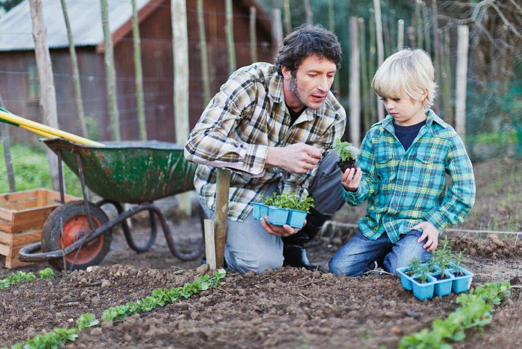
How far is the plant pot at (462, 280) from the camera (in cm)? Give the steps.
Edges: (459, 266), (459, 293)
Actual span ~ 11.5 cm
Apparent span = 293 - 266 = 27 px
Focal length ~ 490 px
Depth = focal length * actual span / apparent span = 490 * 11.5 / 27 = 208.7 cm
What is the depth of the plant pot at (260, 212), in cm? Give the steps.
Edges: (260, 203), (260, 220)
Actual span ~ 9.2 cm
Apparent span = 220 - 203 = 17 px
Depth = focal length * actual span / apparent span = 490 * 9.2 / 17 = 265.2 cm
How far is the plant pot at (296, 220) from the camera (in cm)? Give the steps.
Edges: (287, 217), (305, 221)
Actual span ~ 9.8 cm
Apparent span = sqrt((305 - 287)**2 + (221 - 217)**2) = 18 px
Depth = focal length * actual span / apparent span = 490 * 9.8 / 18 = 266.8 cm
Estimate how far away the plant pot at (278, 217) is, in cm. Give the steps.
Edges: (268, 216), (288, 216)
Actual span ~ 10.5 cm
Apparent span = 288 - 268 = 20 px
Depth = focal length * actual span / apparent span = 490 * 10.5 / 20 = 257.2 cm
